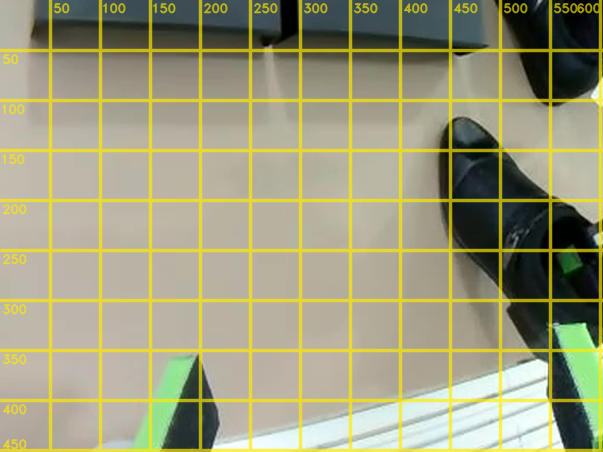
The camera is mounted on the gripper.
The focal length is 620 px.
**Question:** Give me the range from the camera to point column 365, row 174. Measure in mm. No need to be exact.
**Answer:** 596 mm

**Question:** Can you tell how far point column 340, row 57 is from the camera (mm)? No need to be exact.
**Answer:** 617 mm

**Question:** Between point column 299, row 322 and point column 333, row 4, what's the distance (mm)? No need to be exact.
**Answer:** 289 mm

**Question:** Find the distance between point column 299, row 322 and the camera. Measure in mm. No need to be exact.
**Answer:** 537 mm

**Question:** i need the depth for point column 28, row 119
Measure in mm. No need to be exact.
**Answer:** 496 mm

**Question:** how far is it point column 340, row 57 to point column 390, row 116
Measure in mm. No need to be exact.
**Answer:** 79 mm

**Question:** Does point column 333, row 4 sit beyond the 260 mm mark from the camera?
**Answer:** yes

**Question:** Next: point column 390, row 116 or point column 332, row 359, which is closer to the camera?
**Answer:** point column 332, row 359

